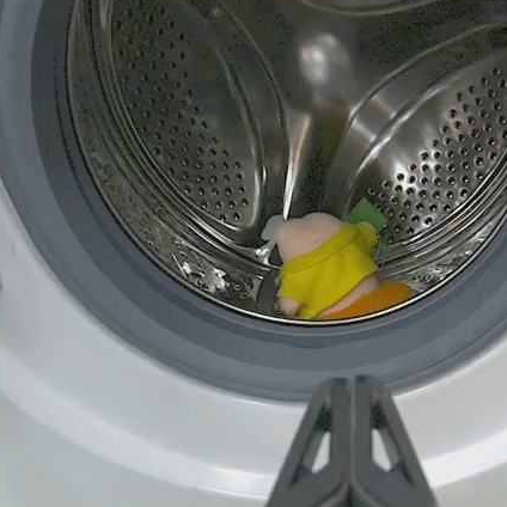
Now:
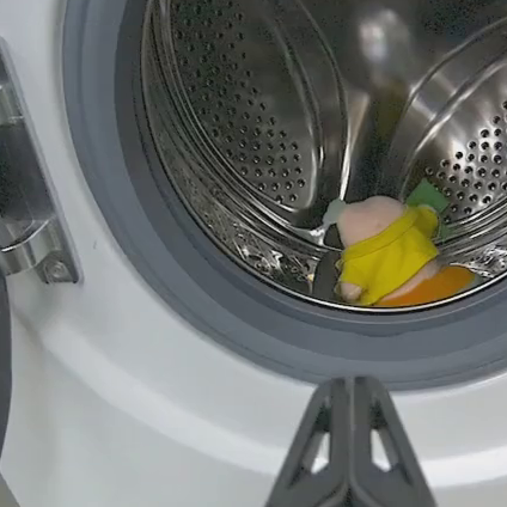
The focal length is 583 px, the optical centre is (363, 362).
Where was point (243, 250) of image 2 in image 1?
[183, 267]
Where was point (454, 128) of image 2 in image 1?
[396, 150]
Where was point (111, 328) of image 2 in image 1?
[32, 337]
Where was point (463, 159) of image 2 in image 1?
[404, 181]
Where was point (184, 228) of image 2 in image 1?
[111, 237]
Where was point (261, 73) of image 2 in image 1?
[201, 91]
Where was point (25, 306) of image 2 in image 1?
out of view
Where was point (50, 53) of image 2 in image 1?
out of view
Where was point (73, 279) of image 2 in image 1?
out of view
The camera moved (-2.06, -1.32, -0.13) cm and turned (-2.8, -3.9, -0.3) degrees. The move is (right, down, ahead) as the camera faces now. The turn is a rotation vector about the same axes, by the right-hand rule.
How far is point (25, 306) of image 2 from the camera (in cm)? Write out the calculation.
Match in image 1: out of view, so can't triangulate
Depth by eye ≈ 37.2 cm
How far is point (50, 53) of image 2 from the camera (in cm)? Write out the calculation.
Match in image 1: out of view, so can't triangulate
Depth by eye ≈ 29.6 cm
